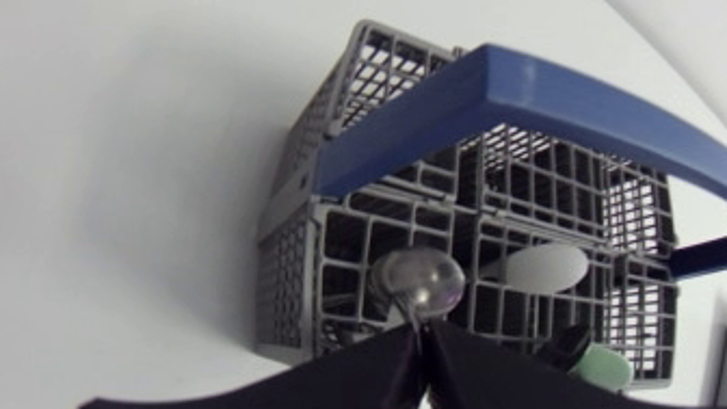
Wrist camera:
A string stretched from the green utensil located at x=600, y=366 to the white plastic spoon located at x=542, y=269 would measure 0.055 meters.
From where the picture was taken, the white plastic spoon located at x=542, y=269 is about 0.186 meters away.
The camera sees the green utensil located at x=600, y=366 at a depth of 0.195 meters.
